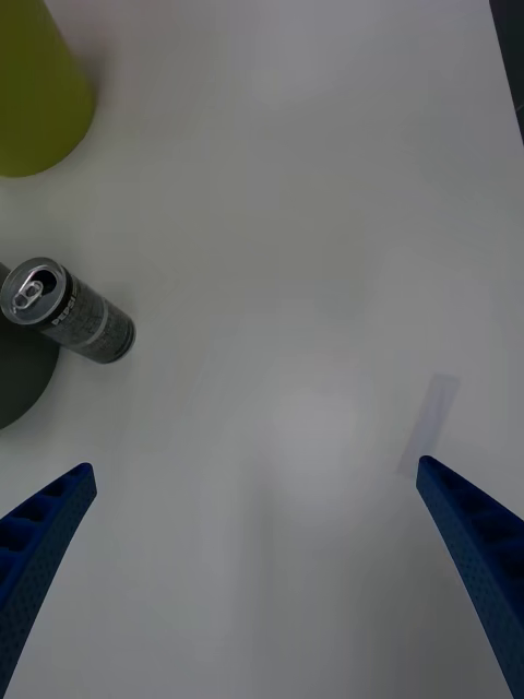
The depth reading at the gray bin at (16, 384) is 36.6 cm.
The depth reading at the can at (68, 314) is 30.8 cm.
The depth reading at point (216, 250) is 40.0 cm.
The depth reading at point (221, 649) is 30.5 cm.
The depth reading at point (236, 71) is 46.1 cm.
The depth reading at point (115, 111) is 48.3 cm.
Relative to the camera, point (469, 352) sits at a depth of 32.7 cm.
